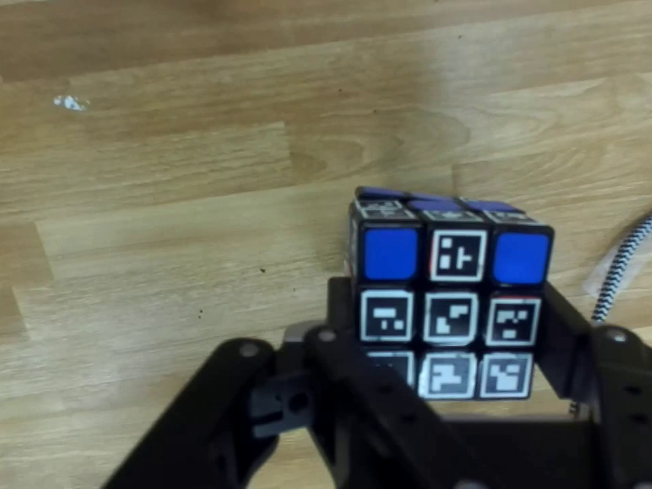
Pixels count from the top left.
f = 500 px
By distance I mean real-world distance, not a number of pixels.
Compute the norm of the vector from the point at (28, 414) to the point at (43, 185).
about 11.4 cm

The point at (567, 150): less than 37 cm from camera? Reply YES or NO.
YES

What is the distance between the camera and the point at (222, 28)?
about 19.5 cm

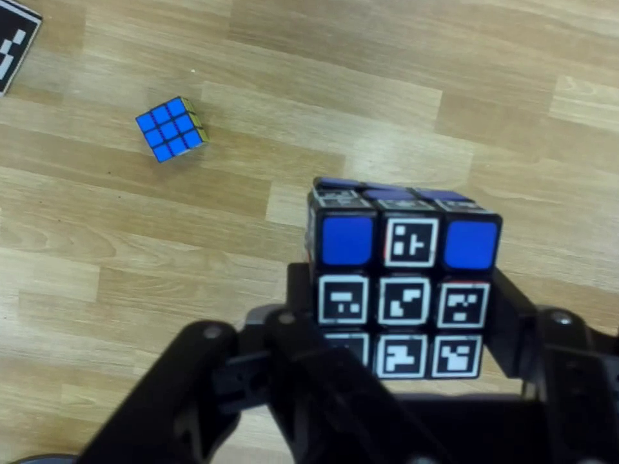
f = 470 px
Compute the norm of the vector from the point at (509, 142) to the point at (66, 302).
about 32.2 cm

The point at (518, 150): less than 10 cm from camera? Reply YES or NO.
NO

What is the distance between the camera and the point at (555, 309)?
about 12.8 cm

